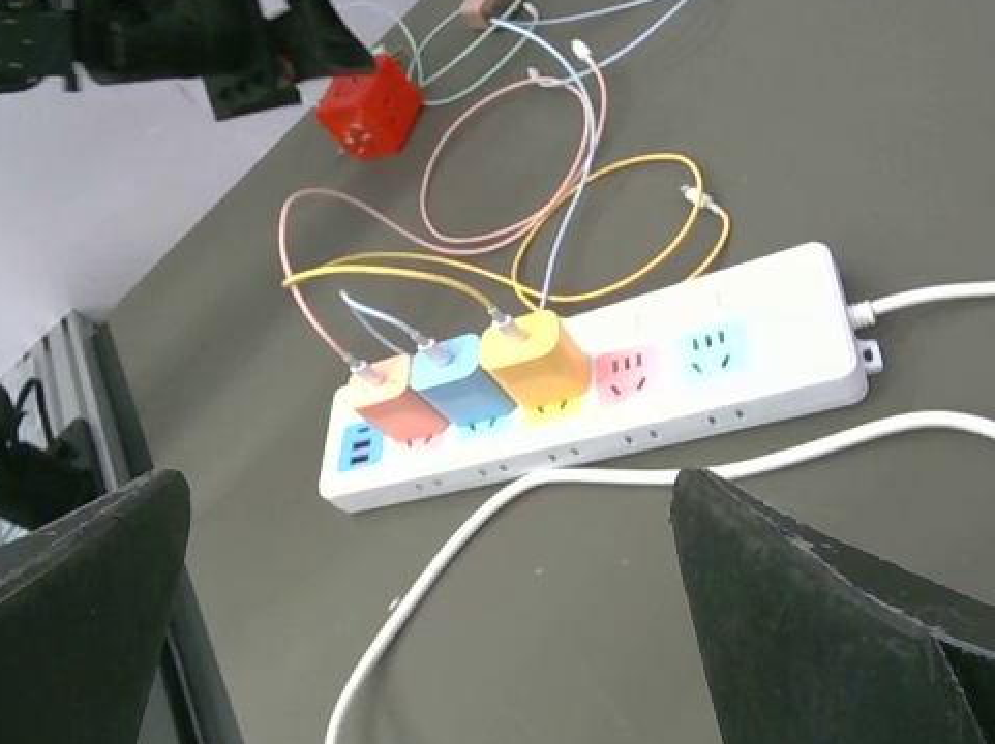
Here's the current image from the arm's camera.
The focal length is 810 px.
> Which direction, left or right in the image, do you nudge the white power strip at (745, 346) to move it farther from the yellow plug at (534, 360)?
right
> Suppose someone exchanges the positions of the red plug at (369, 112) and the white power strip at (745, 346); where would the white power strip at (745, 346) sit relative to the red plug at (369, 112) in the photo, left or right?
left
> Looking from the bottom of the picture upward, is the red plug at (369, 112) seen earlier than the yellow plug at (534, 360)?
no
> Rotate this picture by 180°. Which side is the yellow plug at (534, 360) on relative to the red plug at (369, 112), right or left?
left
> Suppose the white power strip at (745, 346) and the red plug at (369, 112) were aligned directly in front of the lens, one behind the other. Which would be hidden, the red plug at (369, 112) or the white power strip at (745, 346)?
the red plug
> If a radar at the camera scanned the scene, which of the red plug at (369, 112) or the white power strip at (745, 346) would give the longer echo delay?
the red plug
